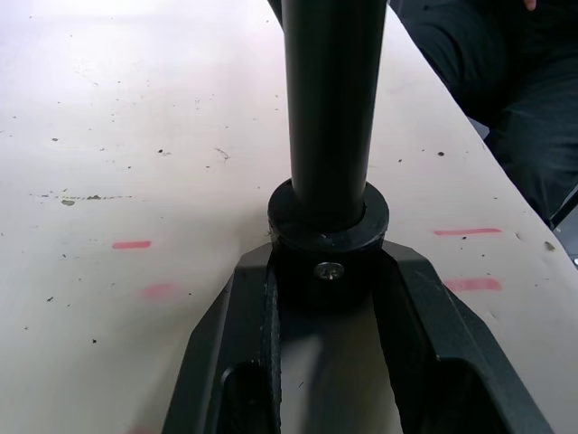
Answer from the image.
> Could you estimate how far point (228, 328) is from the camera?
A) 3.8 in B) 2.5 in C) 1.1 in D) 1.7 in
B
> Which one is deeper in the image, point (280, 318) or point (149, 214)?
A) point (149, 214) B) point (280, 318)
A
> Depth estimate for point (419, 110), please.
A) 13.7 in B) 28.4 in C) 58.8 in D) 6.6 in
D
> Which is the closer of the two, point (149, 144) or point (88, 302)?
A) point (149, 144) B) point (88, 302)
B
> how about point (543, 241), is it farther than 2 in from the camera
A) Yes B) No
A
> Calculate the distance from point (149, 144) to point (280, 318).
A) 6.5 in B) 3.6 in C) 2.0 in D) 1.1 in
B
